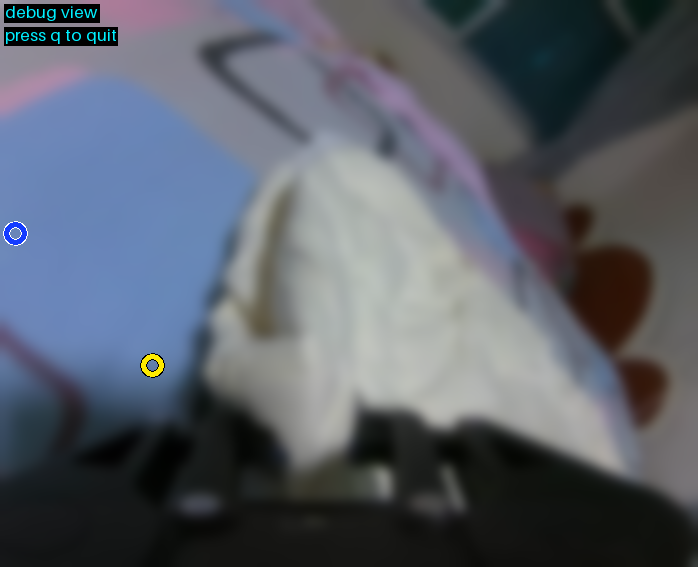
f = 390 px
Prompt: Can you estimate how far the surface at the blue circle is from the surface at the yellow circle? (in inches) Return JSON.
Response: {"answer_in": 3.7}

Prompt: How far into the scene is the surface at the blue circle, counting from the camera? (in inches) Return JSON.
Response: {"answer_in": 5.2}

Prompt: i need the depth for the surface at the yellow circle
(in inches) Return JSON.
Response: {"answer_in": 6.2}

